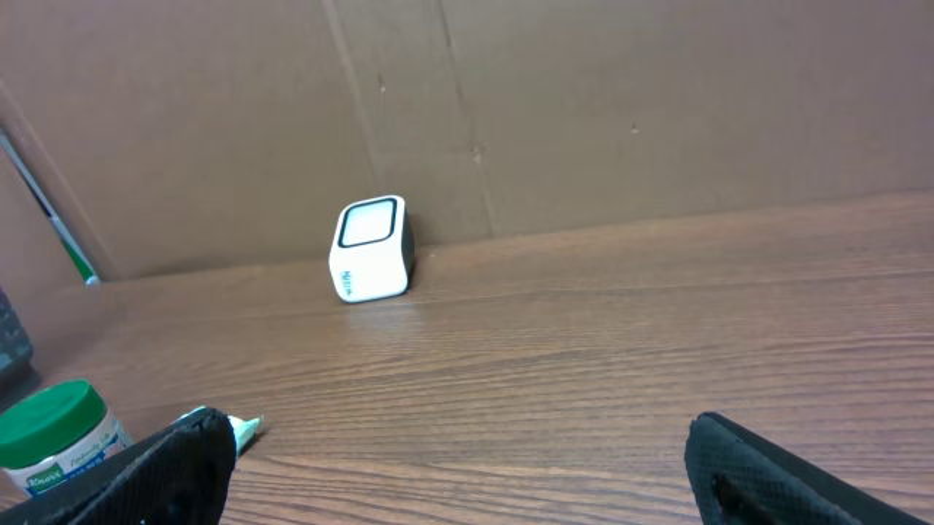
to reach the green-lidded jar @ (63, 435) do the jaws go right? Nope.
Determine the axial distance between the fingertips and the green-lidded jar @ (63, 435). 17.5 centimeters.
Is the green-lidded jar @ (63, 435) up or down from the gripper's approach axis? Down.
